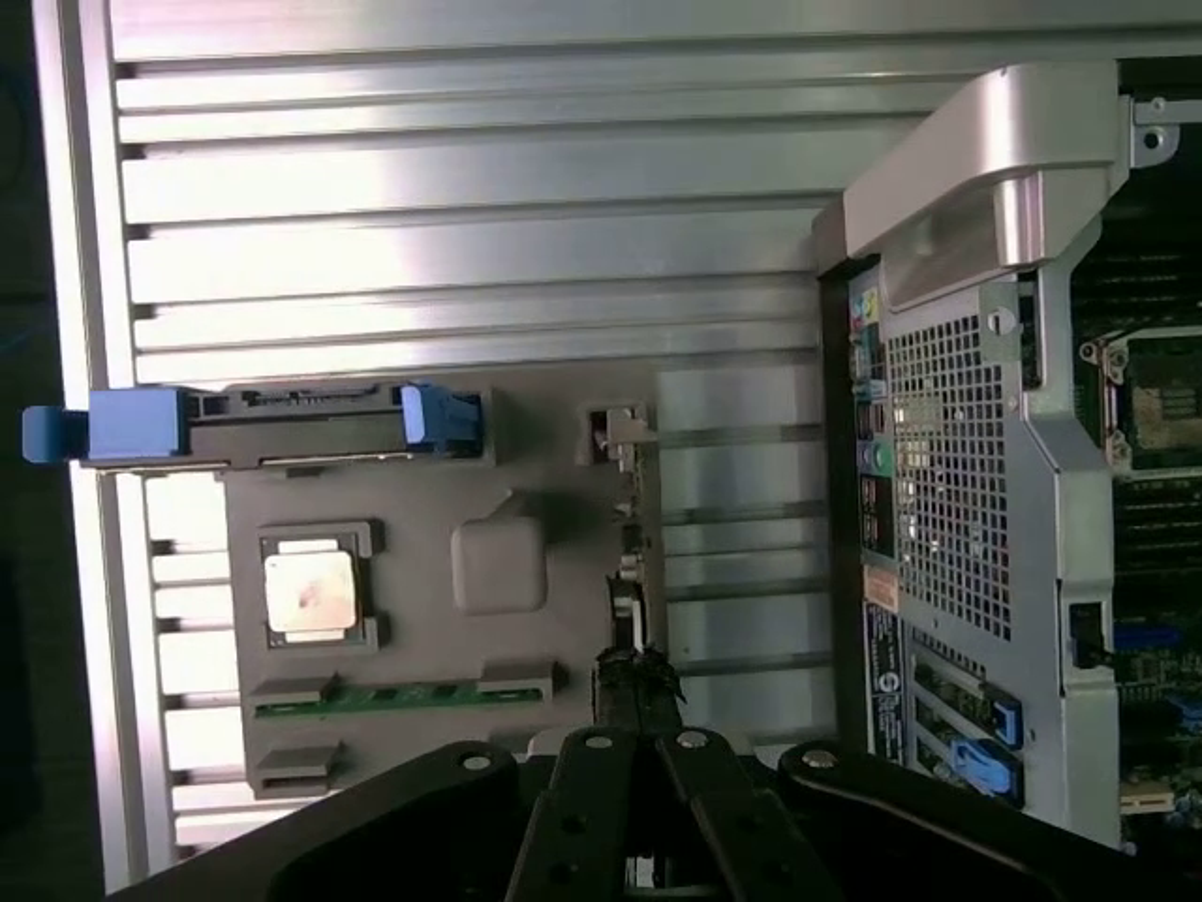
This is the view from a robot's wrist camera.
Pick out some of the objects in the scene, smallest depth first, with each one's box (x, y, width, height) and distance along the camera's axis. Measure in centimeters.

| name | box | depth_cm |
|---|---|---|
| metal bracket | [1131, 98, 71, 71] | 21.5 |
| silver computer case | [813, 62, 342, 784] | 27.0 |
| metal bracket | [1101, 346, 28, 39] | 36.2 |

